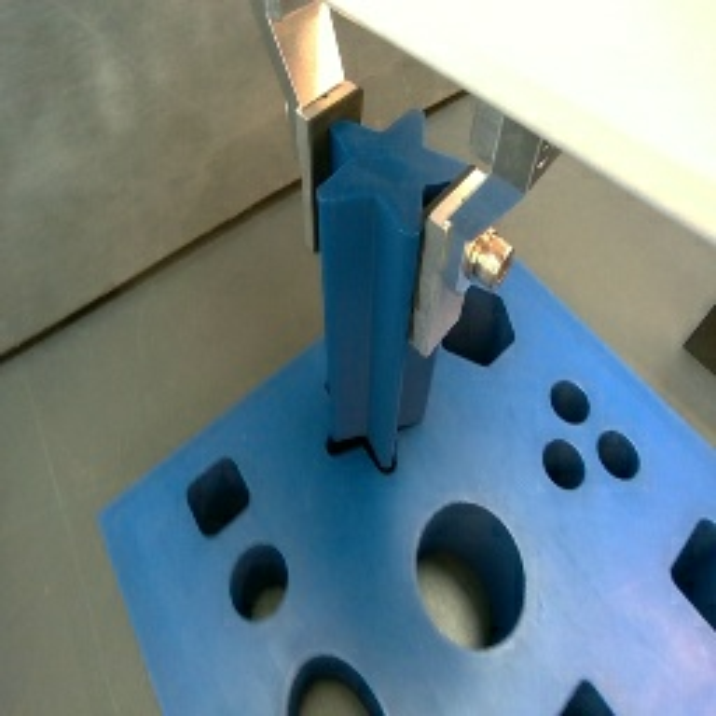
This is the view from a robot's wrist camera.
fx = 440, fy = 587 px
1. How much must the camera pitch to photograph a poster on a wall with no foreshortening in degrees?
53
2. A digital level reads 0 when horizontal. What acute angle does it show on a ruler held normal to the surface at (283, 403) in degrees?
90
